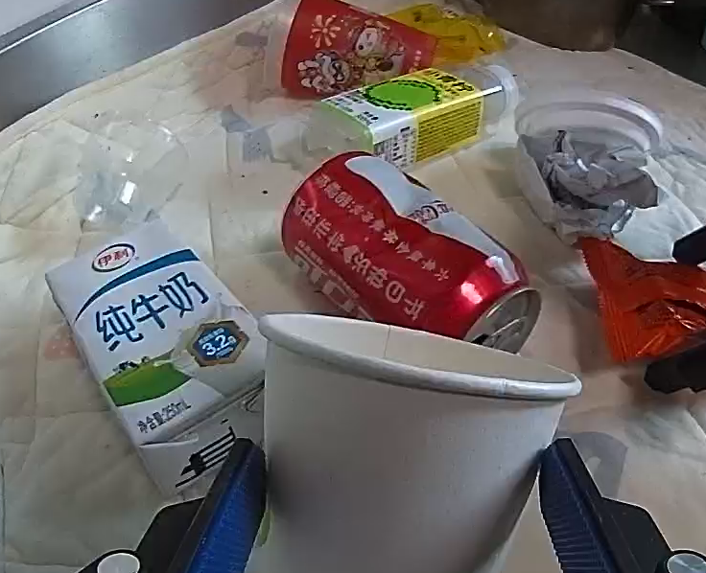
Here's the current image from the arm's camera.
Does point 126,311 lie beyond 500 mm of the camera?
1. Yes
2. No
-> 2
Could you estimate how far point 491,454 is from the camera?
1. 168 mm
2. 102 mm
-> 2
In this image, which is closer: point 528,563 or point 572,355?
1. point 572,355
2. point 528,563
-> 2
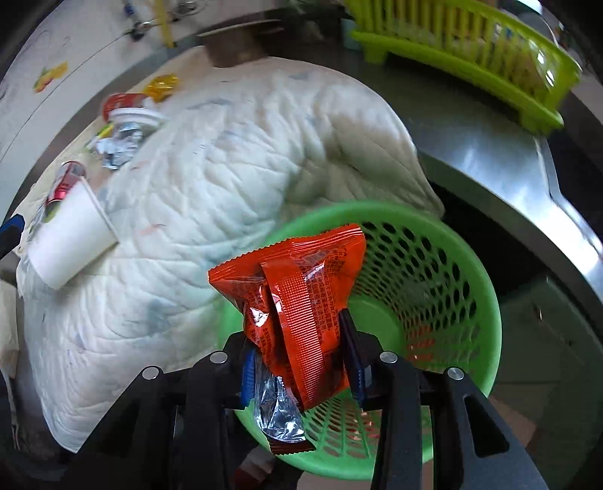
Does point 195,89 lie beyond 140 mm of the camera?
1. No
2. Yes
-> 2
Could you estimate how far point 423,125 is from the camera?
1. 501 mm
2. 197 mm
3. 314 mm
-> 2
In this image, which is closer: point 310,72 or point 114,214?
1. point 310,72
2. point 114,214
-> 2
